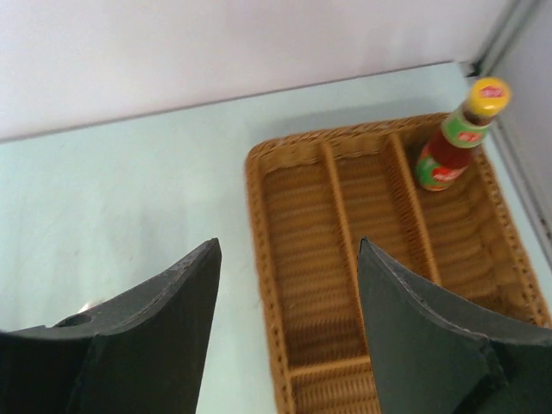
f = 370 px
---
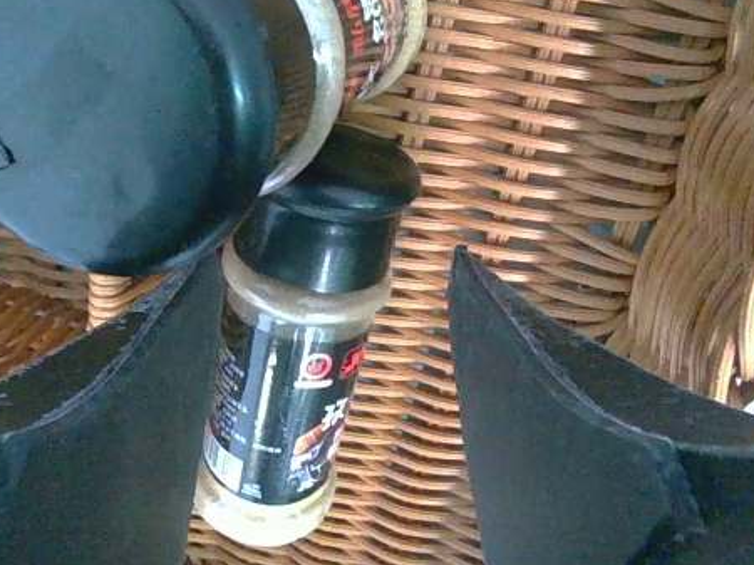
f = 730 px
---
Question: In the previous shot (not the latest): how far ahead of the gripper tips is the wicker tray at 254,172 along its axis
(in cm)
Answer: 23.6 centimetres.

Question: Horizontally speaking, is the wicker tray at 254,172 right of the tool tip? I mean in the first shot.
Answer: No.

